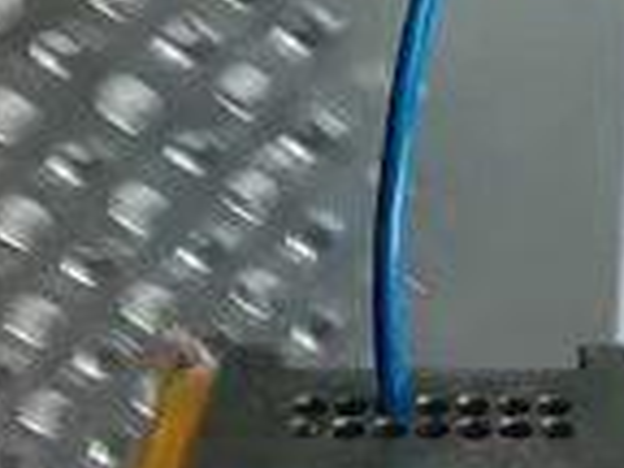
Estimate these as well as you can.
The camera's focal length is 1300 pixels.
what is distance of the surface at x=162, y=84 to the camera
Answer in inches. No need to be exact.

9

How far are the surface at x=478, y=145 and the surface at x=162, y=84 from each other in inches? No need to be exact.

2

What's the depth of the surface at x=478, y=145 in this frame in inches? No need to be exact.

9

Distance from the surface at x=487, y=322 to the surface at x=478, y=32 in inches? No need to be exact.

2

